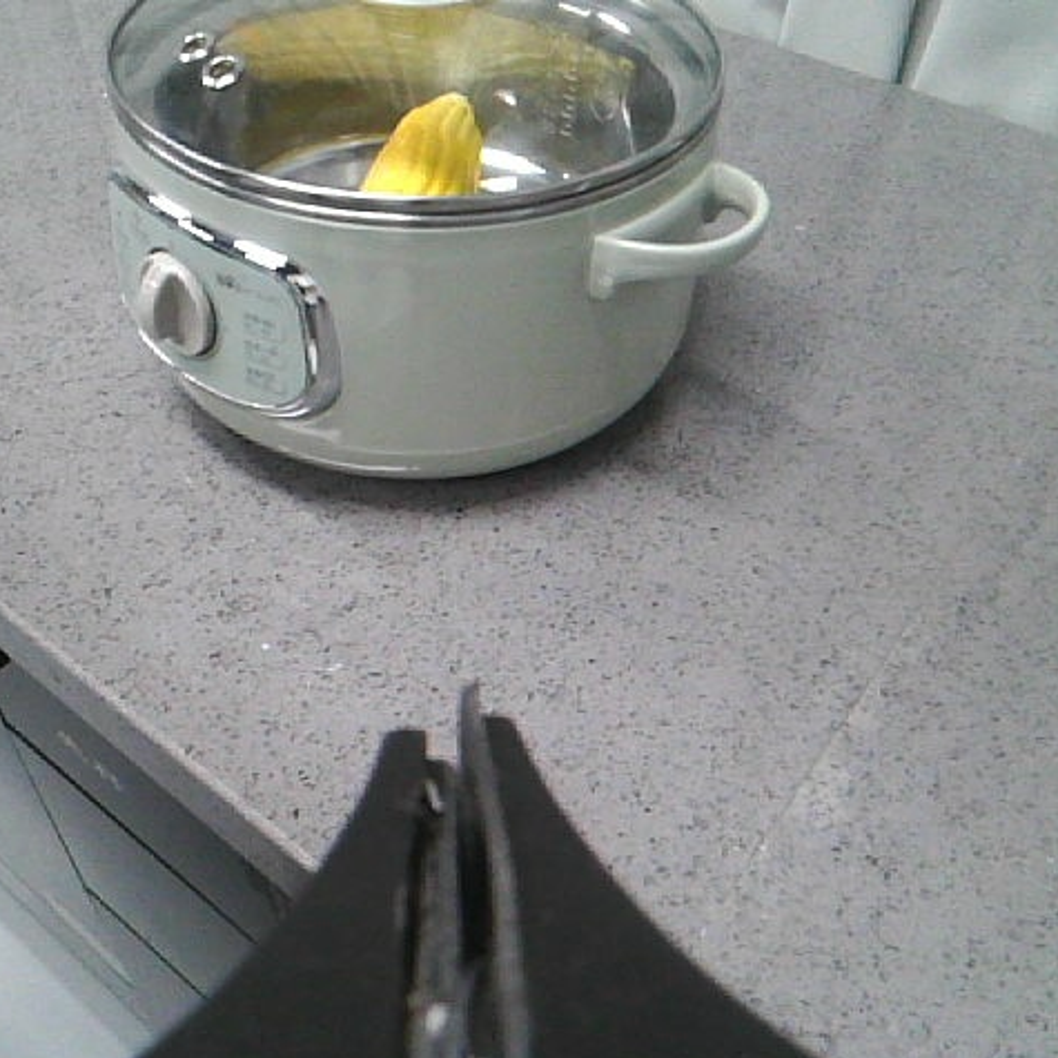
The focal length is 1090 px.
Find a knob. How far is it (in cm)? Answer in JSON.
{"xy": [174, 306], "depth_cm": 39.7}
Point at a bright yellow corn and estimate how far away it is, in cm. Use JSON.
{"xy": [430, 150], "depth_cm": 47.9}
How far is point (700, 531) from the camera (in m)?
0.444
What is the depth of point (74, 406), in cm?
48.9
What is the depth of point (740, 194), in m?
0.396
